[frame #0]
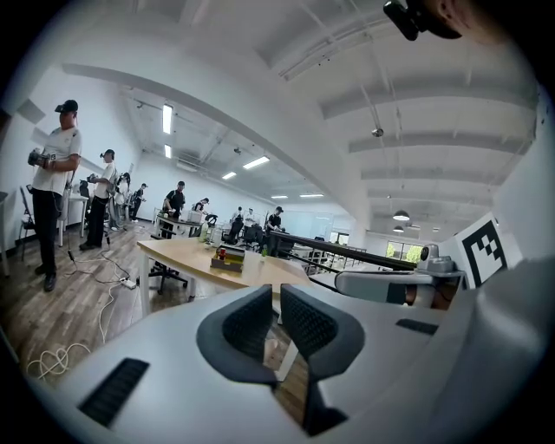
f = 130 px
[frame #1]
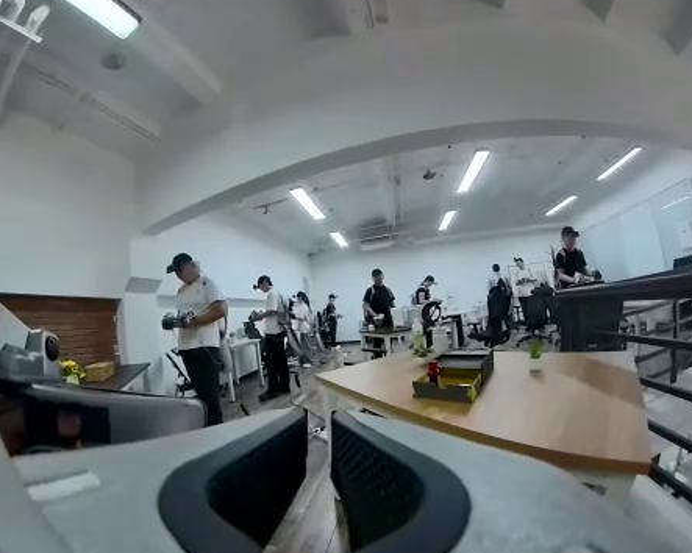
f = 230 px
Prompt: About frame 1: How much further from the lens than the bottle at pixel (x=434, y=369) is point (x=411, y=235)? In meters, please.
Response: approximately 5.46 metres

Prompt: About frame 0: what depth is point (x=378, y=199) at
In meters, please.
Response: approximately 5.09 metres

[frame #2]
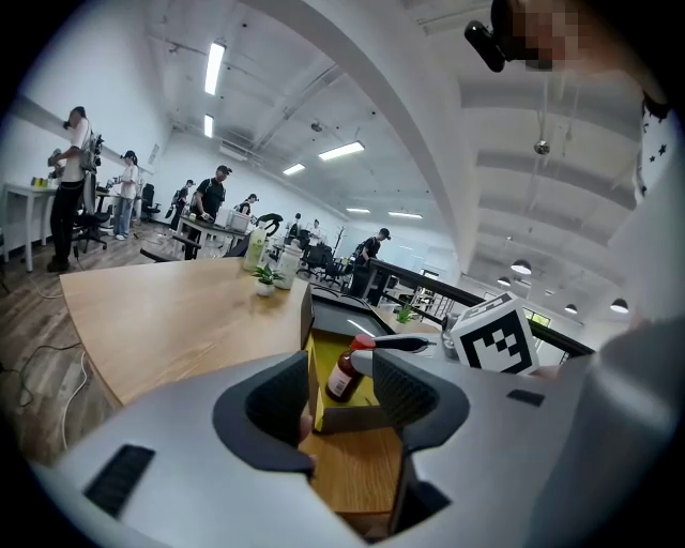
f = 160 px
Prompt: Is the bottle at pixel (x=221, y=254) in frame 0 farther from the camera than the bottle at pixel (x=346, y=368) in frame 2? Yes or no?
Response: yes

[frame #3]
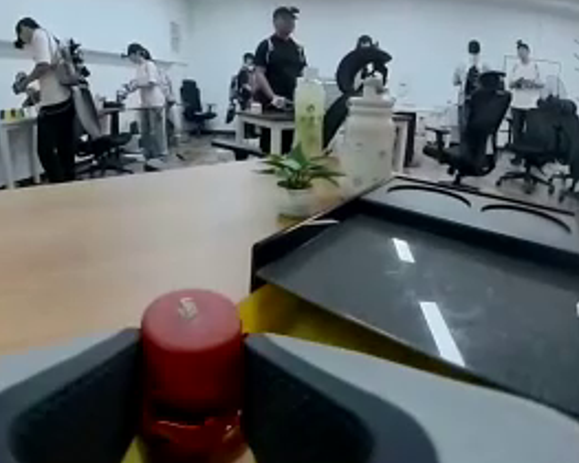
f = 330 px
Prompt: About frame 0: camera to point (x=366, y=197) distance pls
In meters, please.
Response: approximately 5.29 metres

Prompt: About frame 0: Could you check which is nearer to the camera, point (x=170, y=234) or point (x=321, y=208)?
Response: point (x=170, y=234)

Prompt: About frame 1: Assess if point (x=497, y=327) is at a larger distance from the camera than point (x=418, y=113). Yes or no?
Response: yes

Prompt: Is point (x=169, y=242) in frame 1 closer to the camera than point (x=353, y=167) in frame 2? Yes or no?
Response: yes

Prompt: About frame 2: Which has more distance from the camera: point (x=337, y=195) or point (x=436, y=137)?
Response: point (x=337, y=195)

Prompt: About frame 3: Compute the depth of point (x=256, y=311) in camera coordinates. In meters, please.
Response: approximately 0.21 metres

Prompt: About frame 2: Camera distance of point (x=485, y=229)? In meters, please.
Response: approximately 4.40 metres

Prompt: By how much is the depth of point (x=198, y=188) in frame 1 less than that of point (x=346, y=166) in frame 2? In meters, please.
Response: 2.56 metres

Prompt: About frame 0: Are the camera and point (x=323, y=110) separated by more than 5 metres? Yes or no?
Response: no

